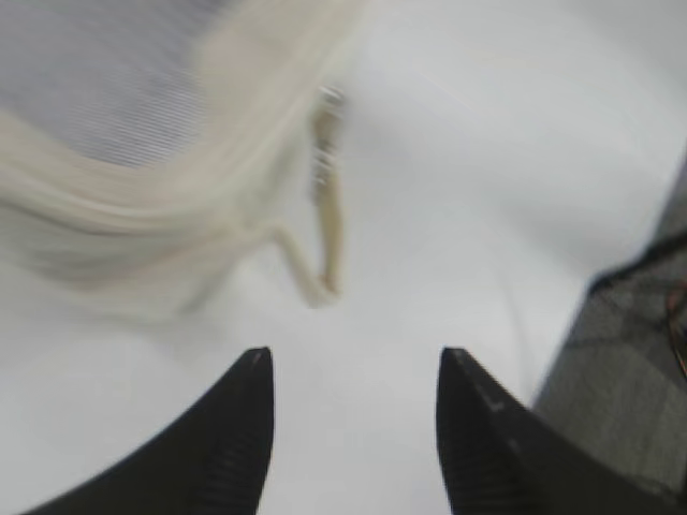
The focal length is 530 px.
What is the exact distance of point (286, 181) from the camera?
0.29 m

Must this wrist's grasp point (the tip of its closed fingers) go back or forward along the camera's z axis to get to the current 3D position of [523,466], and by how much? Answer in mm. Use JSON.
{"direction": "back", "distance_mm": 47}

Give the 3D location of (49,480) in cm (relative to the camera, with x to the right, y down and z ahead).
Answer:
(-12.4, 9.9, 22.2)

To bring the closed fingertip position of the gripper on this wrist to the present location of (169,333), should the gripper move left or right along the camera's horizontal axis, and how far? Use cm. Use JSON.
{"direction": "left", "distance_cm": 8.7}

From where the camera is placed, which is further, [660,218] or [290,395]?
[660,218]

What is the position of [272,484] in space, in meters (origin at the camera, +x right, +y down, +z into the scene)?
(-0.035, 0.112, 0.246)

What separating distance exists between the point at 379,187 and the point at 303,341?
0.10 m

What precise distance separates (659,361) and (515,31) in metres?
1.04

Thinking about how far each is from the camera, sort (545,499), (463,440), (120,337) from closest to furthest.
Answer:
(545,499), (463,440), (120,337)

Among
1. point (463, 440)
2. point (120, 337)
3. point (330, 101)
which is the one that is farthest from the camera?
point (330, 101)

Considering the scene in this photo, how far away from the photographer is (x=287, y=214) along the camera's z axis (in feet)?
0.94

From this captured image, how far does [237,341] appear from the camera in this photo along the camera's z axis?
0.853ft

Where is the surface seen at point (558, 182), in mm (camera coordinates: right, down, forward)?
(142, -40, 354)

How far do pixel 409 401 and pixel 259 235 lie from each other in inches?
4.65

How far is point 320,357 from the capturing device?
27.0cm

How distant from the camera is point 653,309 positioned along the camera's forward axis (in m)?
1.19

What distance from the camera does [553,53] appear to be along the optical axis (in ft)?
1.27

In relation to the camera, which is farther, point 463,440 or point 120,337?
point 120,337

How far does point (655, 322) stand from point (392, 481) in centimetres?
113.4

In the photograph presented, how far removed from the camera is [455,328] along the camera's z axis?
0.30 metres

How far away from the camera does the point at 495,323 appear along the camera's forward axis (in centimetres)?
30.9

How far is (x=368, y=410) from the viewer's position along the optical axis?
270mm

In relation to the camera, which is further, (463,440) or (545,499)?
(463,440)

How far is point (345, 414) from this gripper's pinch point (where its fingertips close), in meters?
0.15

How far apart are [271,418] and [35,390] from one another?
167 mm

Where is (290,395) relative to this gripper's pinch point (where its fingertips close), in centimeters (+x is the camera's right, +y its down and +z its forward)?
(-3.0, 4.3, 14.0)
